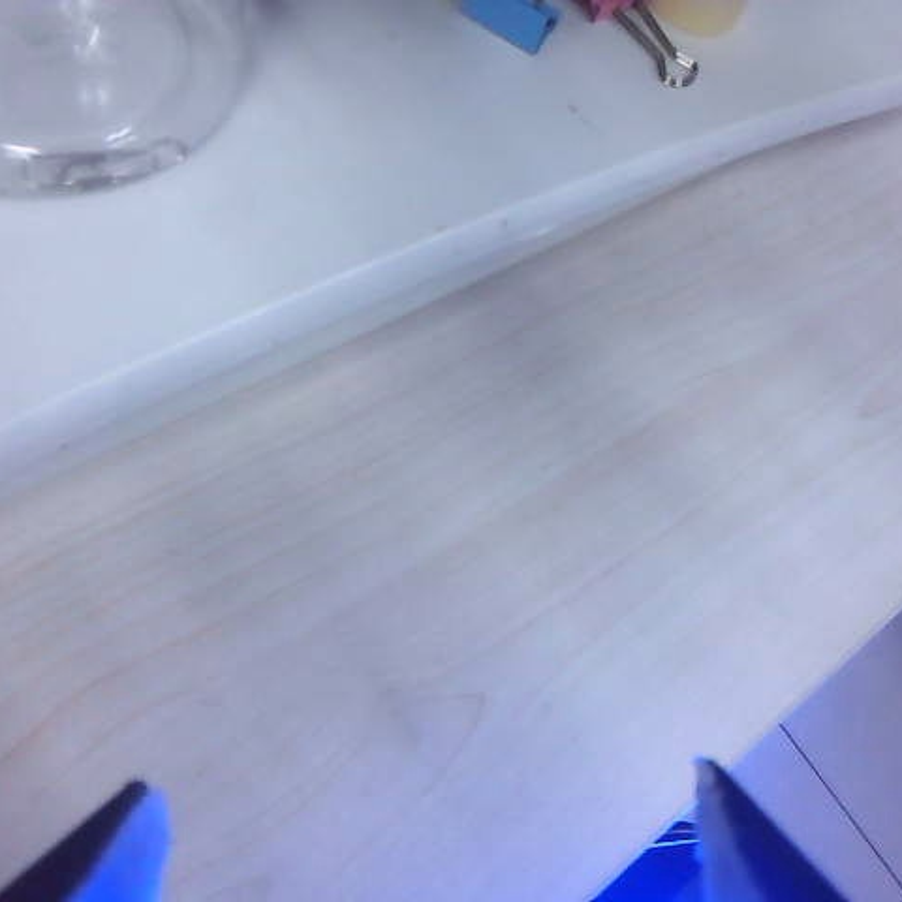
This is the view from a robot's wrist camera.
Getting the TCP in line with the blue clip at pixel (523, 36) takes 1 cm right and 6 cm up.
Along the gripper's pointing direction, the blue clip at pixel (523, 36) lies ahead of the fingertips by 22 cm.
